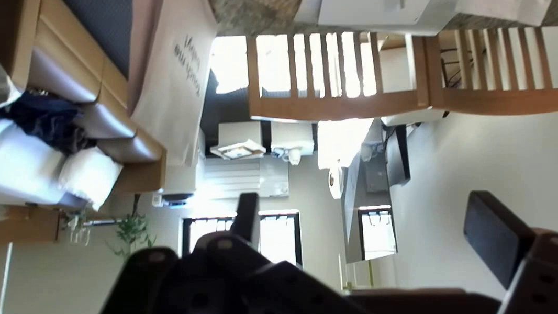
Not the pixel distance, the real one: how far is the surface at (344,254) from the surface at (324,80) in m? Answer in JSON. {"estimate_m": 3.13}
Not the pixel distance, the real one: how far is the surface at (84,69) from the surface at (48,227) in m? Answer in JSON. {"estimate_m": 2.05}
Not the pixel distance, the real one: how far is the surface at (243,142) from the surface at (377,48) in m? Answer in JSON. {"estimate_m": 2.50}
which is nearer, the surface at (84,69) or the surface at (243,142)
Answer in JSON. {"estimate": "surface at (84,69)"}
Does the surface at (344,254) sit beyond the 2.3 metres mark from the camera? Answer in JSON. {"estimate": true}
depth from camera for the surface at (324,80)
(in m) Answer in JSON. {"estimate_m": 0.96}
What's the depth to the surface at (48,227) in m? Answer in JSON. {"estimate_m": 3.46}
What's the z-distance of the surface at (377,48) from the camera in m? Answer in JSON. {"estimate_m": 0.91}
